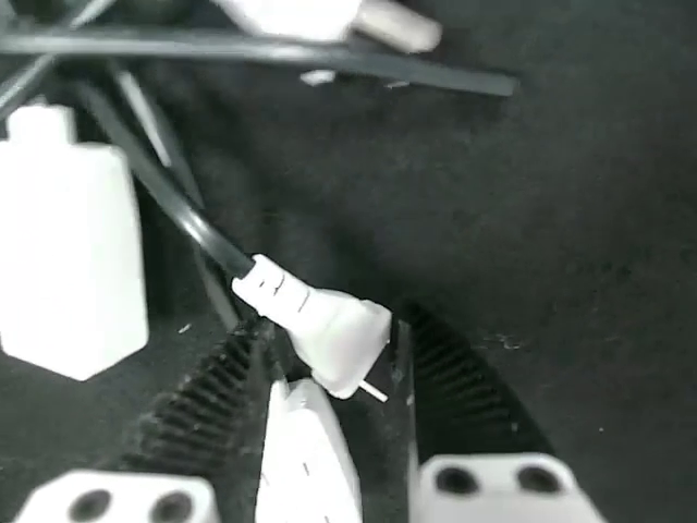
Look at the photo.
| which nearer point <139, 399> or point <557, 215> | point <557, 215> |
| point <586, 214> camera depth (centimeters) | 12 |
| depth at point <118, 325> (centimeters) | 11 |
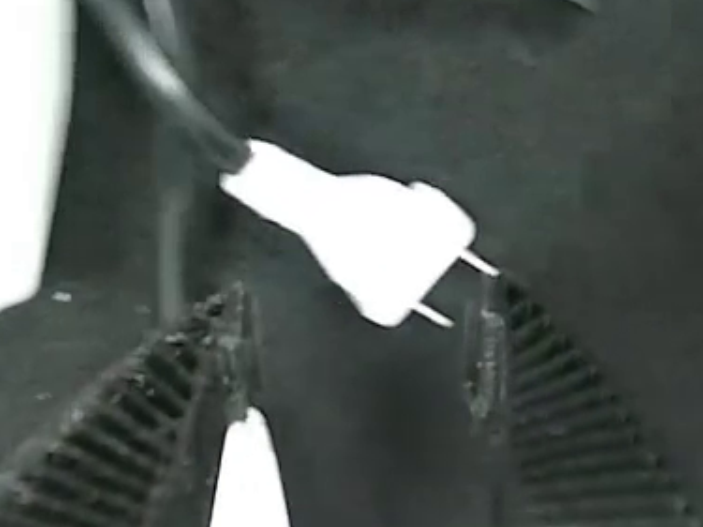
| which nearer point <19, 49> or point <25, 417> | point <19, 49> |
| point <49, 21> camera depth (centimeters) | 12 |
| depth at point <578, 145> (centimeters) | 15 |
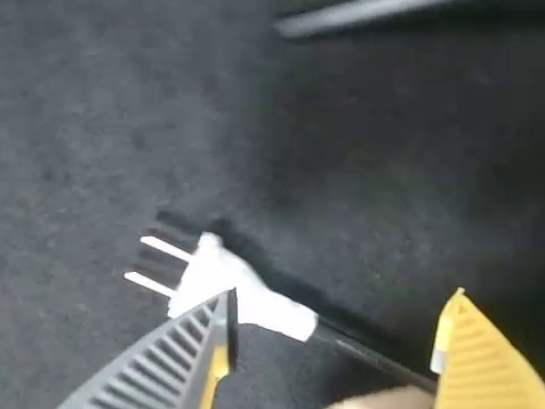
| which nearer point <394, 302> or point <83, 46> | point <83, 46> |
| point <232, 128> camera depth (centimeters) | 13 |
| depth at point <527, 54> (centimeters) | 13 |
